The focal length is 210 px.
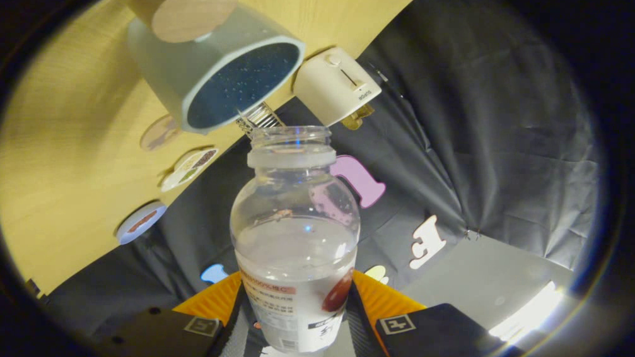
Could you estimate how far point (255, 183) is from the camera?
94 mm

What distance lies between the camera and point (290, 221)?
0.276 feet

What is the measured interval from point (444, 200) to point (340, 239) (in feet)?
3.891

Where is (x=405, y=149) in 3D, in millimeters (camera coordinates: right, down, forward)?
(424, -163, 922)

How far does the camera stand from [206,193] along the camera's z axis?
2.383 ft

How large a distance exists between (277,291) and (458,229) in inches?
56.13

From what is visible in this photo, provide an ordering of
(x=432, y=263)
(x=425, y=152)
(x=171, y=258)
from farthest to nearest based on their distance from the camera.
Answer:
(x=432, y=263)
(x=425, y=152)
(x=171, y=258)

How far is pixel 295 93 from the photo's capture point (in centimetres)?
50.7

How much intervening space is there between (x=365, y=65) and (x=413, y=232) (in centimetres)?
99.6

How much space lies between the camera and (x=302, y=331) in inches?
3.54

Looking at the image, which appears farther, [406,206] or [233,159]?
[406,206]

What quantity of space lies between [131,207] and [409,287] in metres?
1.482

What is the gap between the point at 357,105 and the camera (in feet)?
1.289

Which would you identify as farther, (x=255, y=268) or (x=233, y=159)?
(x=233, y=159)

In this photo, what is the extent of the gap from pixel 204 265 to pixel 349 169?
0.814 m

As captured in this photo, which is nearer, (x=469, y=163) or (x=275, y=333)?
(x=275, y=333)

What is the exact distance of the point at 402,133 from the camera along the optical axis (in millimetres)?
906

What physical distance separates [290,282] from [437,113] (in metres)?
0.918

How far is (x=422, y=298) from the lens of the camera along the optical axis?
1.103 meters

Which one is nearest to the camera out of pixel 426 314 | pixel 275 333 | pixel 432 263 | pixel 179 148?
pixel 426 314

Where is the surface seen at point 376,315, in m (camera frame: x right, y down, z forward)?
(0.029, 0.072, 0.073)

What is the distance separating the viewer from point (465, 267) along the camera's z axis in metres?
1.155

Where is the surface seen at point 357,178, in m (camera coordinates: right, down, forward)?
(0.176, 0.001, 0.890)
